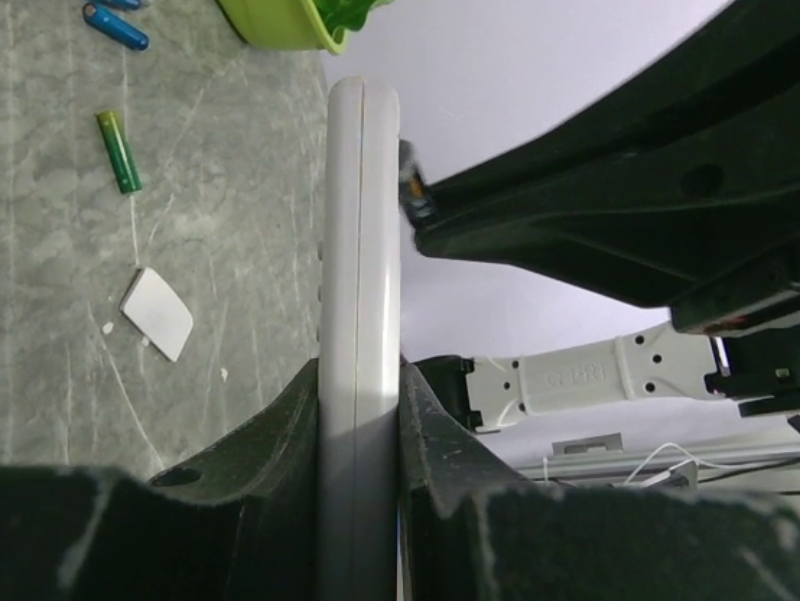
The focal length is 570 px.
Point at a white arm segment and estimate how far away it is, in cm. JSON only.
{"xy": [656, 361], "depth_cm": 41.2}
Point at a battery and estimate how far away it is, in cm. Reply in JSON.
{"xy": [110, 123], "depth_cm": 29.8}
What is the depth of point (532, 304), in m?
0.808
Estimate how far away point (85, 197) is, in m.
0.281
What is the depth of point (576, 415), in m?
0.862
